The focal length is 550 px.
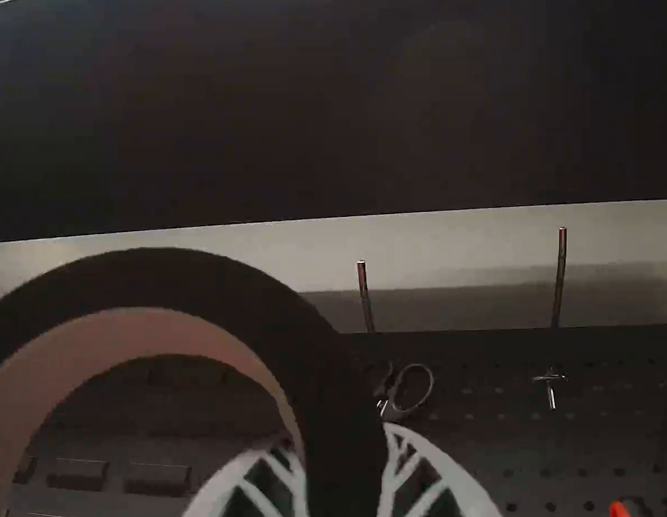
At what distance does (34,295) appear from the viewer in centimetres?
12.0

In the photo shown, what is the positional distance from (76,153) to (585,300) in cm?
64.0

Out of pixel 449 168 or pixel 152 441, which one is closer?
pixel 152 441

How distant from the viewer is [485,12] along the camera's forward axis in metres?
0.484

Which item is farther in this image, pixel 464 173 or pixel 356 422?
pixel 464 173

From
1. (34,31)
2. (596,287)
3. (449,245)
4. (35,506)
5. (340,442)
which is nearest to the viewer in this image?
(340,442)

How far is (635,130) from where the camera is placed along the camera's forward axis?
53.5cm

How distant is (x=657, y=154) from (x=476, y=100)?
20.6 cm

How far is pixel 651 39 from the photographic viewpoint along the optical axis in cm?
47.7

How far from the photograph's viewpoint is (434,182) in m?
0.603

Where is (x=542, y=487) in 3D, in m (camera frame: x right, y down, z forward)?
(0.141, 0.153, 0.345)

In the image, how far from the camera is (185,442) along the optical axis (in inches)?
16.69

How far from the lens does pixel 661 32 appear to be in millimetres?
471

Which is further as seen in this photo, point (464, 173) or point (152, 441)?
point (464, 173)

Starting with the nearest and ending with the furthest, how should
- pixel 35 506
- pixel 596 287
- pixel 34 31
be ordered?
pixel 35 506 → pixel 34 31 → pixel 596 287

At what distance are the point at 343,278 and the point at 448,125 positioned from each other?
276 millimetres

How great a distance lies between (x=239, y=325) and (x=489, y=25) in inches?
18.54

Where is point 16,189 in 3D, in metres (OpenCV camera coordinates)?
(-0.406, -0.091, 0.673)

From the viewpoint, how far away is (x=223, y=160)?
0.615 meters

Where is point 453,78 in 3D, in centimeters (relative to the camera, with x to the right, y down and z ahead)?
(11.7, -17.7, 52.7)

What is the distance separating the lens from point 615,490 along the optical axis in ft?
1.094

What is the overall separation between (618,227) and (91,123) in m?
0.700

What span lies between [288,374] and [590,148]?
543 mm
